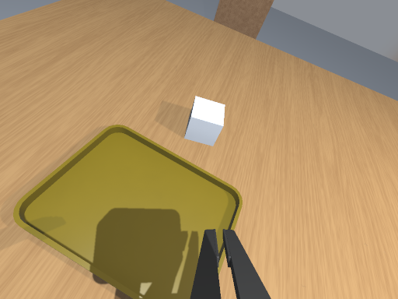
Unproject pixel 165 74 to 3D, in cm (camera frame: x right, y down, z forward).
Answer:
(-5.5, -12.4, 33.3)

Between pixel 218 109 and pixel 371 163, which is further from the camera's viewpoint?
pixel 371 163

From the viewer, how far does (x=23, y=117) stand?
221 millimetres

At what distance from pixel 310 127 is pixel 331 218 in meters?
0.162

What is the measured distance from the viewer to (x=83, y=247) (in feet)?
0.535

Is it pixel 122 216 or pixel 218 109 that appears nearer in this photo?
pixel 122 216

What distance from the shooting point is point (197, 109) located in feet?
0.793

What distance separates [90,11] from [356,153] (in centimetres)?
55.2

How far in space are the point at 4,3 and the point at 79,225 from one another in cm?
250.0

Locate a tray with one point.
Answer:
[131,213]

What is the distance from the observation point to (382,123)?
43.1 cm

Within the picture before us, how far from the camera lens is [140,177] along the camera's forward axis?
211 mm

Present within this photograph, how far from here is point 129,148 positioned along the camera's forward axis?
22.8 centimetres

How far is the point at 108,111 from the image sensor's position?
25.6 centimetres

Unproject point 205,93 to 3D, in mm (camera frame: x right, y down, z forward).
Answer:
(11, -93, 331)

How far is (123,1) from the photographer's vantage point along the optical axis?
17.82 inches

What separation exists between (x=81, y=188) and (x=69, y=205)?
18 mm

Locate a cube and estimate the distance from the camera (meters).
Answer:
(205, 121), 0.235 meters
